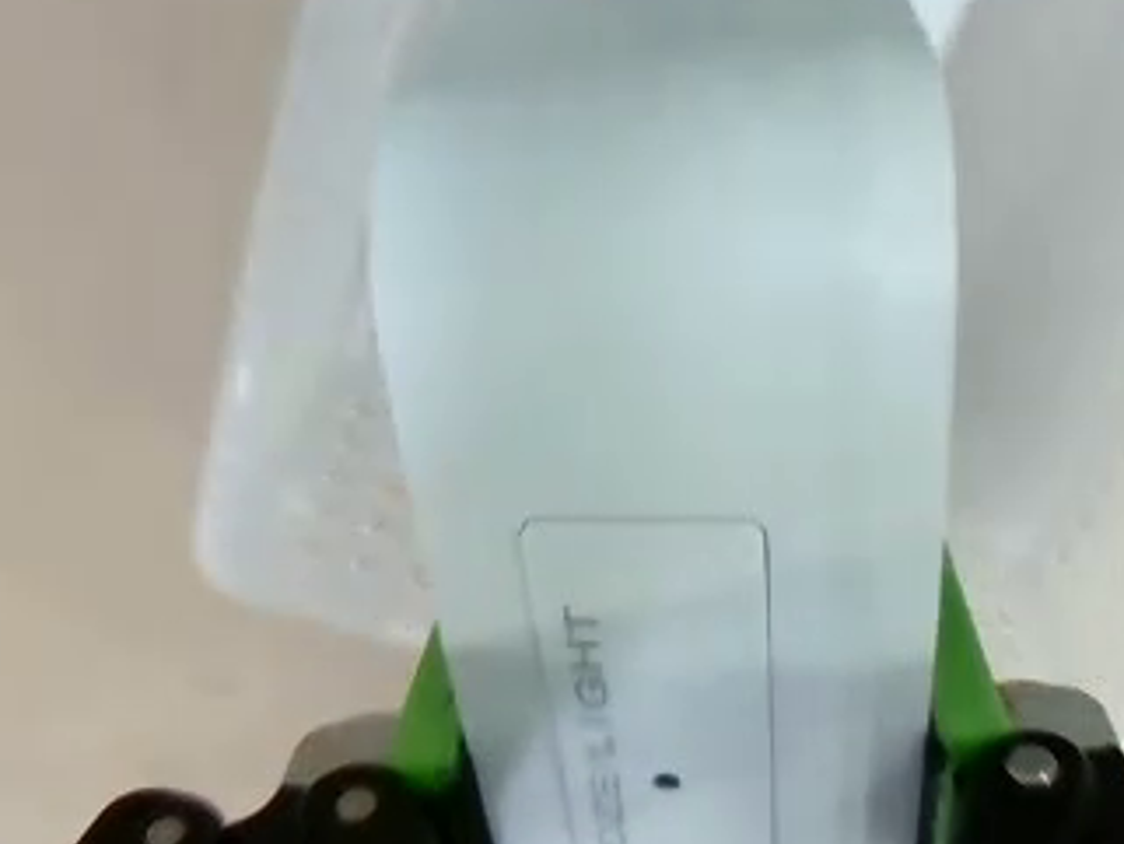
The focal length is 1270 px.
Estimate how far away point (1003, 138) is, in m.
0.276
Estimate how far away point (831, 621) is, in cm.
11.0
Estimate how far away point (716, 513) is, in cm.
10.6
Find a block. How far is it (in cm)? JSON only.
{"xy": [667, 330], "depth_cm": 10.0}
